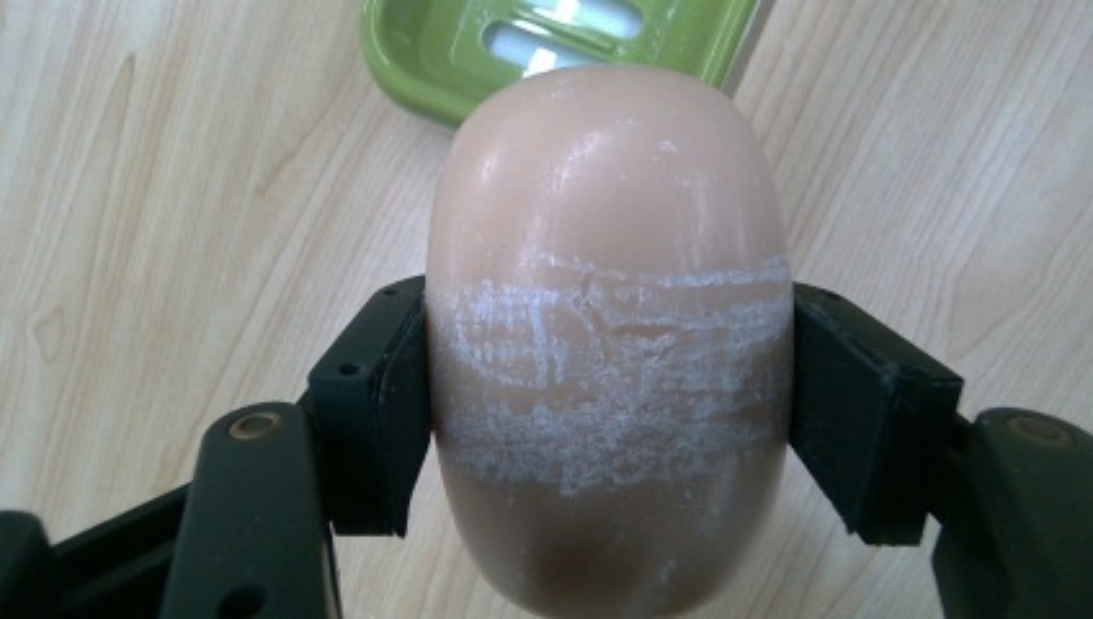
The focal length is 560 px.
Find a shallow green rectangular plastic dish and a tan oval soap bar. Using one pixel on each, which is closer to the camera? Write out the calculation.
Shallow green rectangular plastic dish: pixel (449, 47), depth: about 16.1 cm
Tan oval soap bar: pixel (609, 292), depth: about 6.7 cm
Compare the depths: 6.7 < 16.1
Answer: tan oval soap bar
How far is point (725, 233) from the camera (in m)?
0.07
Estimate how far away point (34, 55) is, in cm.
18.7
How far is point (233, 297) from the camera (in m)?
0.19
